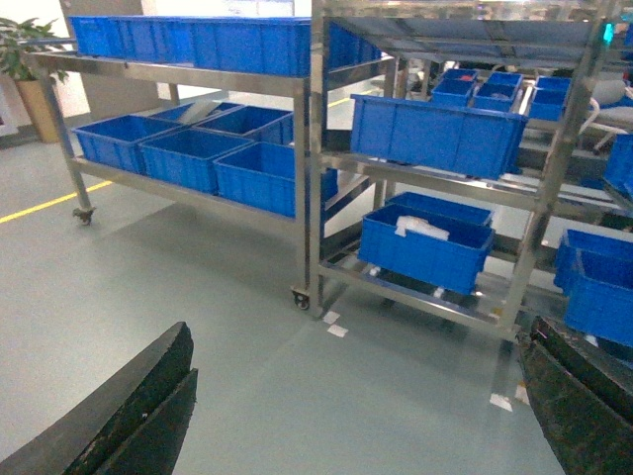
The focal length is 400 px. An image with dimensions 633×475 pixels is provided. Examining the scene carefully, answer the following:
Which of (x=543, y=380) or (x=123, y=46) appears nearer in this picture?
(x=543, y=380)

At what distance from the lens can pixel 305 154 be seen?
129.5 centimetres

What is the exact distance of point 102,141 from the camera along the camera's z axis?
1913mm

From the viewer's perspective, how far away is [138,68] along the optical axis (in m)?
1.541

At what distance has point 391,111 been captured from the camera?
1137mm

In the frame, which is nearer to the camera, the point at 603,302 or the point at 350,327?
the point at 603,302

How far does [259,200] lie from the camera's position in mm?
1561

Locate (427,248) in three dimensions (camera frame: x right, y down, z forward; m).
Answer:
(0.340, 0.008, 1.329)

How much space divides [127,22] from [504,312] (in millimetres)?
1825

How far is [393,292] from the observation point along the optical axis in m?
1.331

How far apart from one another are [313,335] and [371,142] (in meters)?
0.745

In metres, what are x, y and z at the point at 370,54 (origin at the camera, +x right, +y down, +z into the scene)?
(0.182, -0.774, 1.608)

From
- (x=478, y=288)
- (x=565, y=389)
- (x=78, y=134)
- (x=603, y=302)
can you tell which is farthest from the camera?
(x=78, y=134)

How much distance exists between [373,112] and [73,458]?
1.199m

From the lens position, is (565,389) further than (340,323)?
No

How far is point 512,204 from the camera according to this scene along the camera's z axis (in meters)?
1.008

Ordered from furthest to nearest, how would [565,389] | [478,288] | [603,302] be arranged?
1. [478,288]
2. [603,302]
3. [565,389]

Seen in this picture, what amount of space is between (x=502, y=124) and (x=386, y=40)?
1.788 feet

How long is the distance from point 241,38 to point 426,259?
0.940 meters

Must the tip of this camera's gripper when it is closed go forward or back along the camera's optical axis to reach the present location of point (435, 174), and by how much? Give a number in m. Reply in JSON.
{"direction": "forward", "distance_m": 1.000}

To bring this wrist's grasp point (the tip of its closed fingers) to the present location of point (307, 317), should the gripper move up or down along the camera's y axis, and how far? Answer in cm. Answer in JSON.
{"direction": "down", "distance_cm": 26.2}

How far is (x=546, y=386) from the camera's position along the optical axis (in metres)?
0.094

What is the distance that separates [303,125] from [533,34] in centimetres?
65.6

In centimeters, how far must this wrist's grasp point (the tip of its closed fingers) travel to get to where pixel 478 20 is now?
101.7

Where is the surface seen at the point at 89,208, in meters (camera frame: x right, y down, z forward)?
(-1.340, -0.217, 2.263)

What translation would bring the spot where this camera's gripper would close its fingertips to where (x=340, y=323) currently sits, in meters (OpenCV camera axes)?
(0.052, 0.281, 1.479)

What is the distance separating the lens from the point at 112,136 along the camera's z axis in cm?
213.5
